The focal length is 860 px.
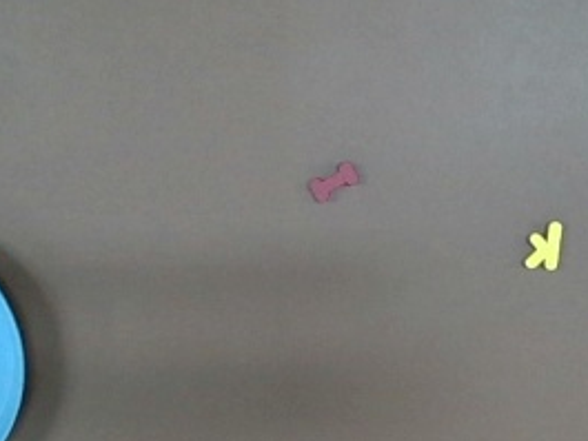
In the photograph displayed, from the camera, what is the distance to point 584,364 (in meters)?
0.577

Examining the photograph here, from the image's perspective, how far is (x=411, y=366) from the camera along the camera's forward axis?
1.958 ft

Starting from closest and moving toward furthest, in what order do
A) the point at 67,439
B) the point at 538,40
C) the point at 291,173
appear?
the point at 538,40
the point at 291,173
the point at 67,439

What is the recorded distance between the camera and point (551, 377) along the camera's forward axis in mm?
581

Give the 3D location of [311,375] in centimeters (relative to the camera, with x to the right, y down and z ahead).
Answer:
(1.4, 11.0, 60.9)

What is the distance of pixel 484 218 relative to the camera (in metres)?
0.578

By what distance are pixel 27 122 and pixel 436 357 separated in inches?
12.87

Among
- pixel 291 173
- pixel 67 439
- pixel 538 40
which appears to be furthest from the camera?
pixel 67 439

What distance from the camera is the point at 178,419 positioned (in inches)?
24.73

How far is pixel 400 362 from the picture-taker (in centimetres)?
59.8

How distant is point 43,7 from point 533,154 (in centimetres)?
34.8

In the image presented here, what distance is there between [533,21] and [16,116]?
14.17 inches

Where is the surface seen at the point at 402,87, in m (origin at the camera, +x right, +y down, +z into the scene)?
(0.074, -0.090, 0.579)

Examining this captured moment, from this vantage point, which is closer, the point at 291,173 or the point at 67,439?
the point at 291,173

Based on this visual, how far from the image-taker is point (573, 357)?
577mm

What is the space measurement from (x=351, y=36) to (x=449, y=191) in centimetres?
12.3

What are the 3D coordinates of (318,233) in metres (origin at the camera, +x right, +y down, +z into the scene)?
(0.018, 0.009, 0.598)

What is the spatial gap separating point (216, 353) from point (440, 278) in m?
0.167

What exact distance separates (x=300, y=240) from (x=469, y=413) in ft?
0.558

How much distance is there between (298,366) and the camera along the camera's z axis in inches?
24.01

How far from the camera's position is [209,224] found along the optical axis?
610 millimetres

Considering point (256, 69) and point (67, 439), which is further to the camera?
point (67, 439)
